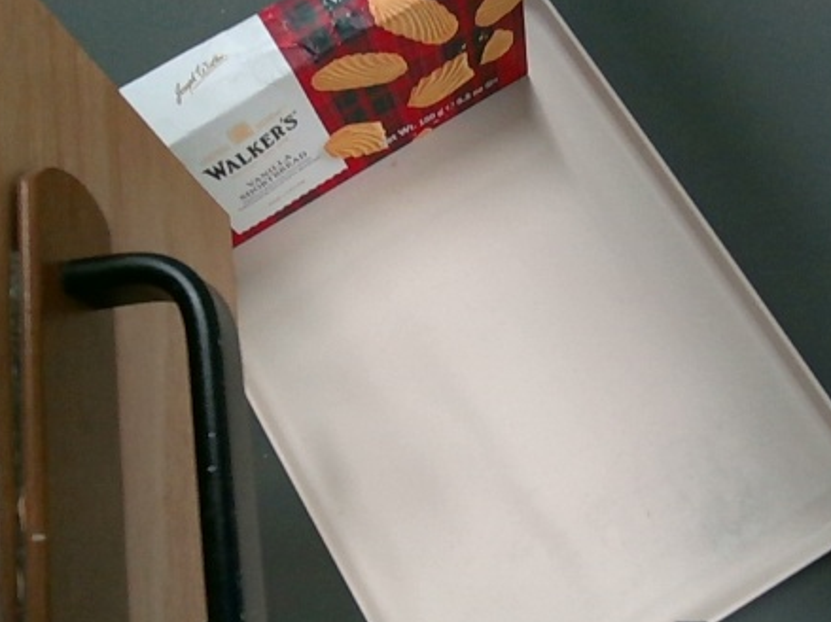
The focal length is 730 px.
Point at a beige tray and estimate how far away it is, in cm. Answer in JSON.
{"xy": [557, 443], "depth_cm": 40.1}
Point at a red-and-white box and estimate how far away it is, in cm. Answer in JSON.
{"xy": [292, 101], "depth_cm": 35.3}
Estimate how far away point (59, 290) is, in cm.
15.3
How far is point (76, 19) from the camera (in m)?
0.465
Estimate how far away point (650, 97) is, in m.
0.434
